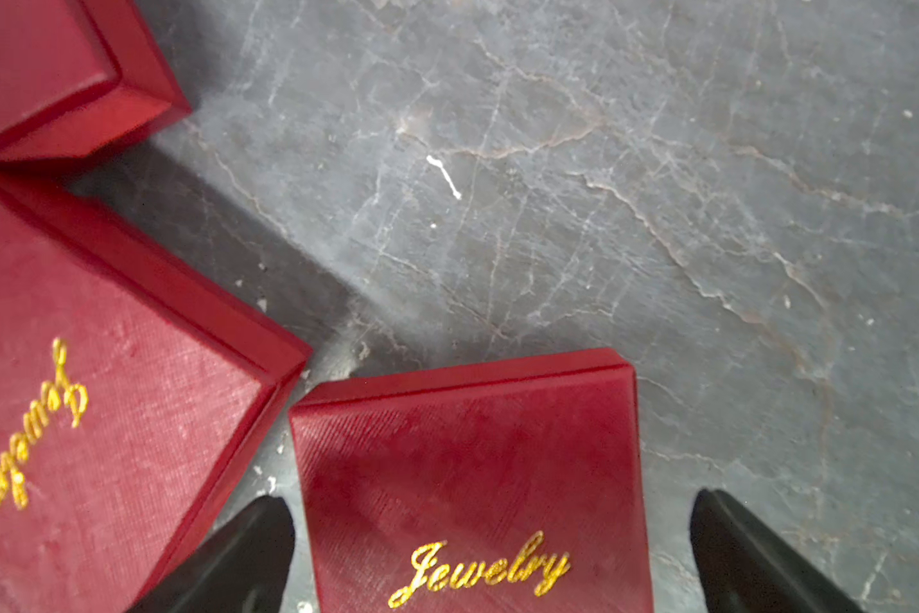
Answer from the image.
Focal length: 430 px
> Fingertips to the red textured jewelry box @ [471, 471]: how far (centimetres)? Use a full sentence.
The straight-line distance between the gripper tips and the red textured jewelry box @ [471, 471] is 1.1 centimetres.
